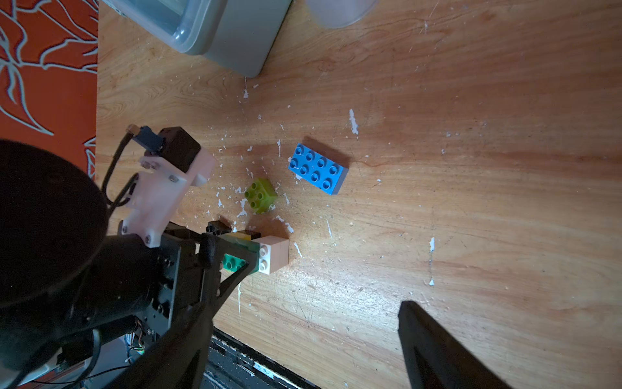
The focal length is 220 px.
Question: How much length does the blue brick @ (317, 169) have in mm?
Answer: 66

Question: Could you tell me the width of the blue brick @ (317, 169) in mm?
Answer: 31

